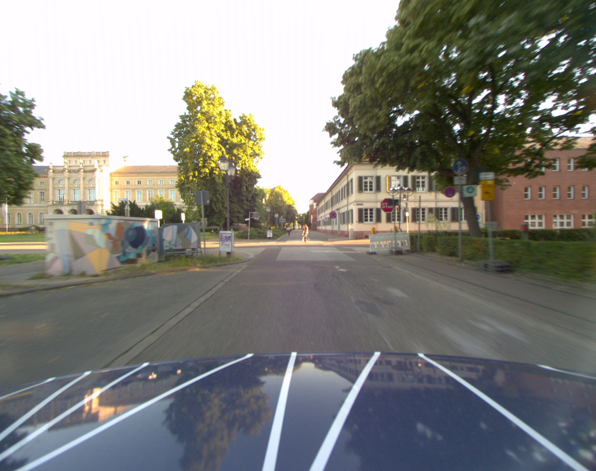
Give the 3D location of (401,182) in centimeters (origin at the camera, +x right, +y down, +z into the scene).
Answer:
(1114, -576, 2673)

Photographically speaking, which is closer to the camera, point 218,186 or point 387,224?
point 387,224

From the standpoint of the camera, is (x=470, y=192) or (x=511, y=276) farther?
(x=470, y=192)

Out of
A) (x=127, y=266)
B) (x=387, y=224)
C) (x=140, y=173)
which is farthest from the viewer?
(x=140, y=173)

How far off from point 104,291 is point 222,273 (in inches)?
133

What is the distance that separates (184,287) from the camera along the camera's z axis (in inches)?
266

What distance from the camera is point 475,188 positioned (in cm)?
1058

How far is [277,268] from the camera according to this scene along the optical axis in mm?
9918

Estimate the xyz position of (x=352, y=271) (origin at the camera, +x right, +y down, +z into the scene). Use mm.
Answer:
(2022, 1319, 9230)

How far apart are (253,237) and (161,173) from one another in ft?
187

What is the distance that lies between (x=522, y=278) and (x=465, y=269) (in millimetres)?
1742

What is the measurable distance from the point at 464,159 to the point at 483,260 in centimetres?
402

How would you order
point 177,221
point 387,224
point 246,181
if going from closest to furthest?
point 387,224 < point 246,181 < point 177,221

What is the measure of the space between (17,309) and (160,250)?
586 centimetres

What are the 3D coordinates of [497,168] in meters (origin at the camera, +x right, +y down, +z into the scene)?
(9.65, -3.27, 12.02)

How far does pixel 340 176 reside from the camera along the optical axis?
3372cm

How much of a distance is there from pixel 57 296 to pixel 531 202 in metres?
37.4

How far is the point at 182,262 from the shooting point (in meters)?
8.70

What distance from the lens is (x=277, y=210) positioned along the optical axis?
77.1m

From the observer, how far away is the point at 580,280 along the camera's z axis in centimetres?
570

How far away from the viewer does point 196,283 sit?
721 cm

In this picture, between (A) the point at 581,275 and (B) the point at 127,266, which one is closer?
(A) the point at 581,275

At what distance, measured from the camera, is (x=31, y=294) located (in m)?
5.62
